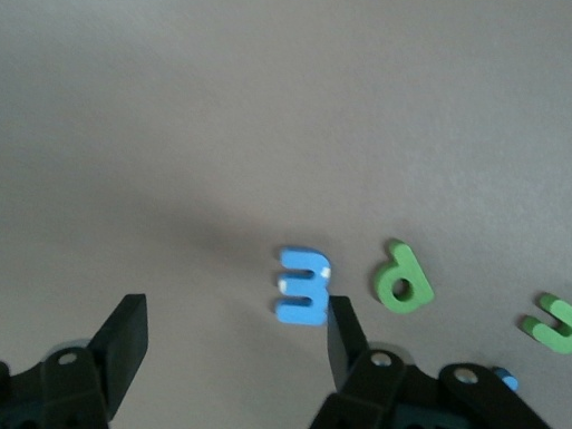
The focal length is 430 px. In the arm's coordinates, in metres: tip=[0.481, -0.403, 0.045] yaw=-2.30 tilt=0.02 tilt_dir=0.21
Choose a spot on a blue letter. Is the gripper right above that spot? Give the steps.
Blue letter: at (302, 288)
Where the gripper would land: (244, 282)
Error right in the picture ≈ 0.029 m
Error up in the picture ≈ -0.001 m
Picture right, in the arm's axes = (cos(yaw), sin(yaw)) = (cos(-2.30), sin(-2.30)) = (-0.666, -0.746)
Picture up, in the arm's axes = (-sin(yaw), cos(yaw)) = (0.746, -0.666)
Move = error right × picture right + error up × picture up = 0.029 × (-0.666, -0.746) + (-0.001) × (0.746, -0.666) = (-0.020, -0.021) m
Target = tip + move = (0.481, -0.403) + (-0.020, -0.021) = (0.461, -0.424) m
Distance to move = √((-0.020)² + (-0.021)²) = 0.029 m
Lined up (within 0.02 m)? 0.029 ≥ 0.02, so no
